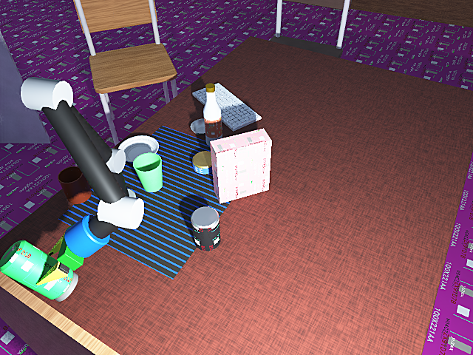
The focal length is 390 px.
How much more distant than the jar at pixel (34,268) is the bowl at pixel (138,146)?
(1) 0.27 meters
(2) 2.46 meters
(3) 1.17 meters
(4) 0.56 meters
Answer:
(4)
Of the two, the spot at (92,165) and the keyboard at pixel (230,108), which one is farther back?
(1) the spot at (92,165)
(2) the keyboard at pixel (230,108)
Answer:
(2)
Estimate how far from the lens the can at pixel (205,228) is.
(1) 0.99 meters
(2) 0.48 meters
Answer:
(1)
what is distance of the spot at (277,138) to the camera
(1) 1.41 meters
(2) 2.62 meters
Answer:
(1)
Please report the distance between the lens and the spot at (79,197).
(1) 1.77 meters
(2) 1.18 meters
Answer:
(2)
